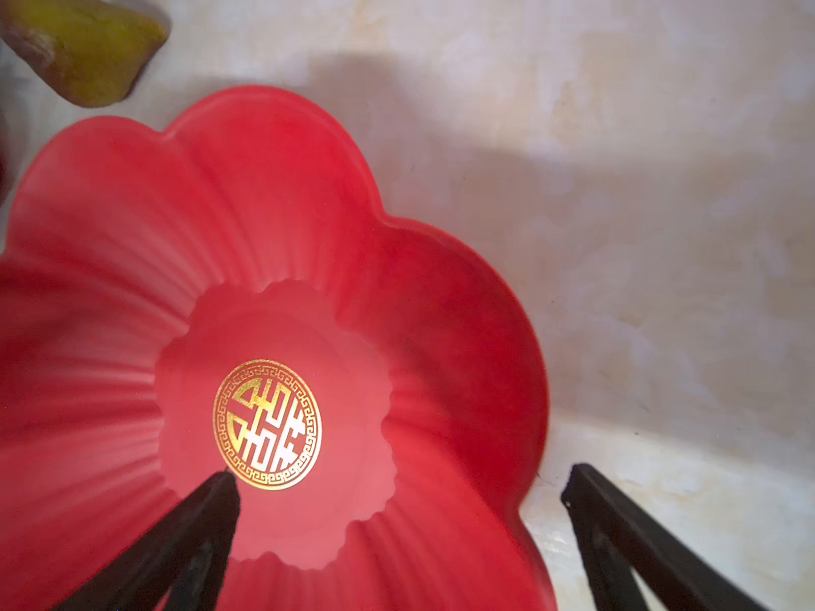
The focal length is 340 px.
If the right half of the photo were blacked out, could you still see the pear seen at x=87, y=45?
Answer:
Yes.
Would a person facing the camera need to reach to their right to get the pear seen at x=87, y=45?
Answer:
Yes.
